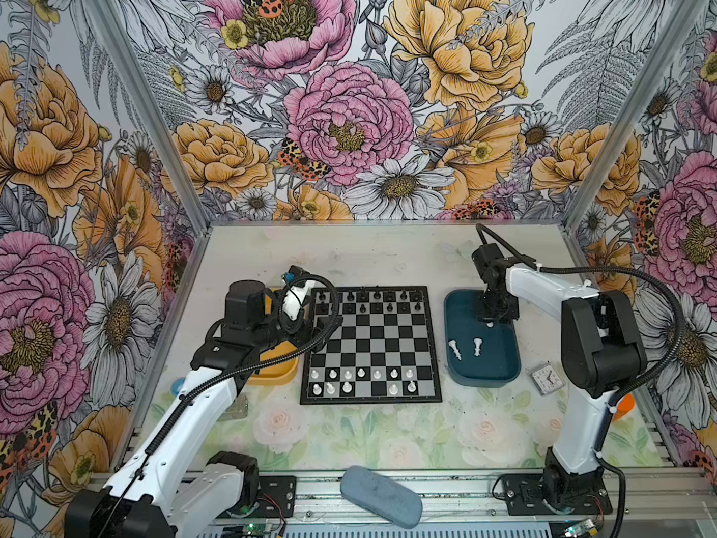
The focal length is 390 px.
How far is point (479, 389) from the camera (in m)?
0.897
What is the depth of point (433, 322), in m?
1.003
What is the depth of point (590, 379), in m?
0.527
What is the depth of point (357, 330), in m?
0.973
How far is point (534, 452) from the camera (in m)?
0.813
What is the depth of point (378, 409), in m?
0.865
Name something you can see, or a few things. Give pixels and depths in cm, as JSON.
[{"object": "black white chessboard", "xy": [381, 350], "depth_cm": 93.7}, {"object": "white chess piece lying", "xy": [452, 341], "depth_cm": 95.3}]
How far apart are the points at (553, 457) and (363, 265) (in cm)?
66.2
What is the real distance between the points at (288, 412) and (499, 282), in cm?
53.9
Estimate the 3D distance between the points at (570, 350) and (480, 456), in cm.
38.2
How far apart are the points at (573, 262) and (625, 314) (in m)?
0.663
